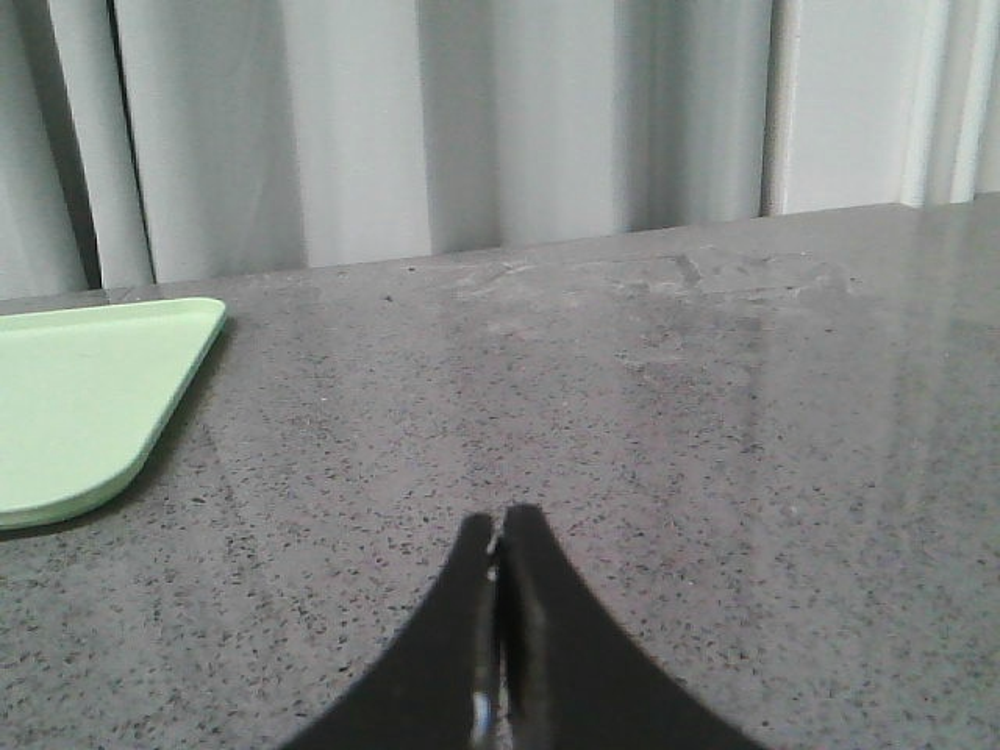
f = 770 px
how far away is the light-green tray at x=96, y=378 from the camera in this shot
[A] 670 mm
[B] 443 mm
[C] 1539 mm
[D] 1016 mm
[B] 443 mm
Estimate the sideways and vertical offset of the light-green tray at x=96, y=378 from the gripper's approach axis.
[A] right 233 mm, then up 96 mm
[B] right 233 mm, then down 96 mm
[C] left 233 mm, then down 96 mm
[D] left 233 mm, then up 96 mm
[C] left 233 mm, then down 96 mm
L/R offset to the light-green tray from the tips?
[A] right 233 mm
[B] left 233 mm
[B] left 233 mm
